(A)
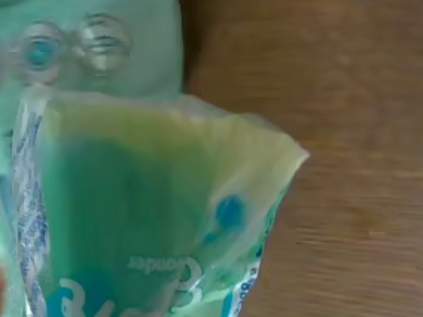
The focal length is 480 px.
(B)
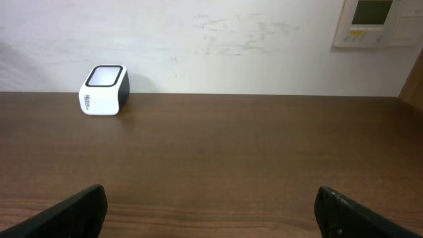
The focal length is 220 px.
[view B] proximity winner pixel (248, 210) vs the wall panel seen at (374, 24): pixel (248, 210)
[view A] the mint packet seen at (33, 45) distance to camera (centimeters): 10.9
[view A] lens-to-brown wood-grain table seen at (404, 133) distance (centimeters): 13.2
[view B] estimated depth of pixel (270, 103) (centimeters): 58.8
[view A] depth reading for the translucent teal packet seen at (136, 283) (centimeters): 6.9
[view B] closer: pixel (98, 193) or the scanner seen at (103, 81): pixel (98, 193)
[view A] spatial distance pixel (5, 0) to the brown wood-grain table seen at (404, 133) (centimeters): 10.3
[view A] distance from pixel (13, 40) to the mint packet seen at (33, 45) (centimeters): 0.6
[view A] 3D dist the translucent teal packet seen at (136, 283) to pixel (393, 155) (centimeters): 8.8
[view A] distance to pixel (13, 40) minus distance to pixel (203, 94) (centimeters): -3.5
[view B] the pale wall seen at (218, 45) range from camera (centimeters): 57.0
